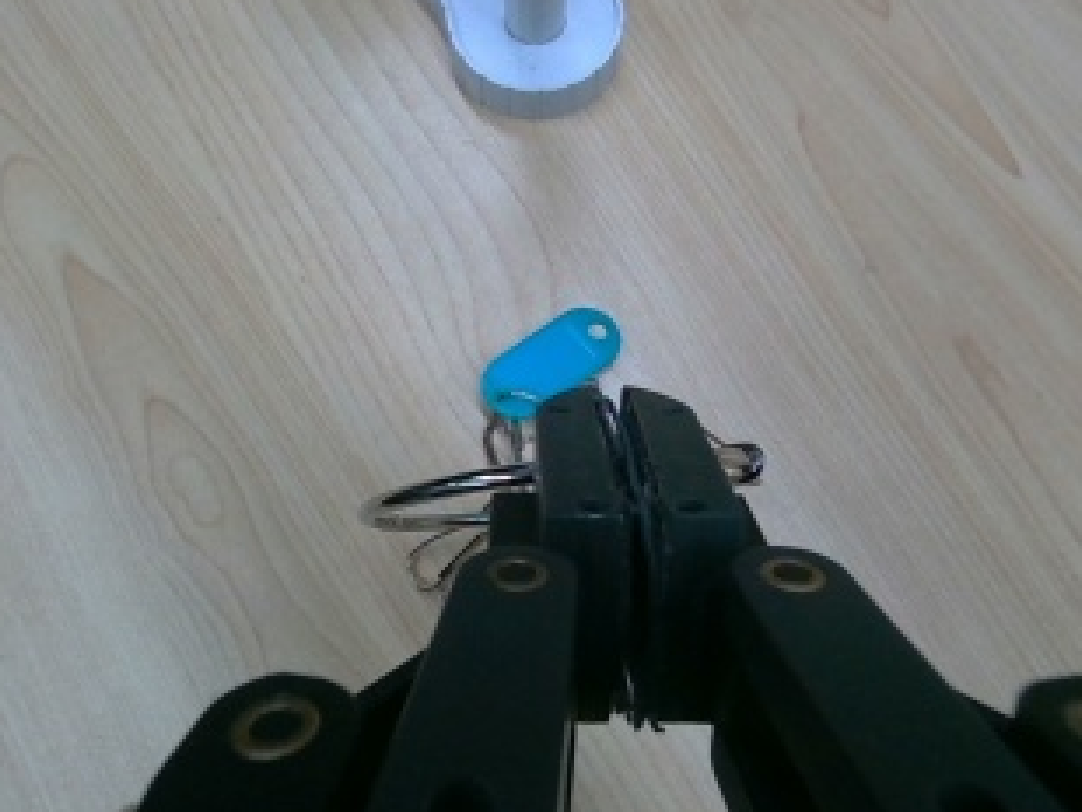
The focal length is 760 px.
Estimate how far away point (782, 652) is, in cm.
6.2
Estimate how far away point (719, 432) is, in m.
0.232
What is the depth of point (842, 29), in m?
0.262
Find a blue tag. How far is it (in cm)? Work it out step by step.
Pixel: (562, 358)
Endpoints: (487, 405), (610, 323)
Apparent size = √((610 − 487)² + (405 − 323)²) = 148 px
Actual size ≈ 4.6 cm
Distance = focal length × actual size / apparent size = 760 × 4.6 / 148 = 23.6 cm
